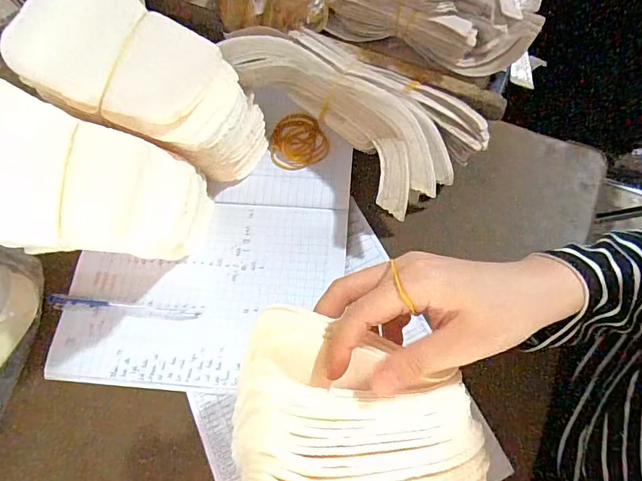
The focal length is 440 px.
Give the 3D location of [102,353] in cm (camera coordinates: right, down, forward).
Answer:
(-18.9, 9.8, 37.8)

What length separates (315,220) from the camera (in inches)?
16.26

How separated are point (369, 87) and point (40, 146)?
0.869 feet

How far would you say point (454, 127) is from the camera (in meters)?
0.393

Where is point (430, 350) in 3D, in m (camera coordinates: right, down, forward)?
(0.060, 0.060, 0.239)

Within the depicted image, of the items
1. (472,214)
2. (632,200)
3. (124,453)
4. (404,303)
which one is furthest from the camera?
(632,200)

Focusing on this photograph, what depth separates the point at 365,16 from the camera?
469 millimetres

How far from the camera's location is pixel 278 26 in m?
0.457

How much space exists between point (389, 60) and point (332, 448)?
0.397 metres

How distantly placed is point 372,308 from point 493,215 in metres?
0.234

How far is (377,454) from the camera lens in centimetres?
23.2

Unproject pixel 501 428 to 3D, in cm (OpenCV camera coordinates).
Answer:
(14.5, 15.1, 35.1)

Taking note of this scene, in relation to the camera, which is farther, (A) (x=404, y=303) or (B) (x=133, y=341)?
(B) (x=133, y=341)

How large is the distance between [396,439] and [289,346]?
7.7cm

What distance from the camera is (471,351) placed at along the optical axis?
0.241 metres

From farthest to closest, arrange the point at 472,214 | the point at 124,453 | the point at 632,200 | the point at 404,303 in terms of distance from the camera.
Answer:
the point at 632,200, the point at 472,214, the point at 124,453, the point at 404,303

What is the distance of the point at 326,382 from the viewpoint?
25.4cm

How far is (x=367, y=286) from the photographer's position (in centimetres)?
27.2

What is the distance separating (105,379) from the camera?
371mm

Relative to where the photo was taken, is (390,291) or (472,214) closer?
(390,291)

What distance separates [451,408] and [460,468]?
0.103ft

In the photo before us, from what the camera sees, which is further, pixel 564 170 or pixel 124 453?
pixel 564 170

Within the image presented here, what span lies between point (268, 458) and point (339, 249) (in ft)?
0.710
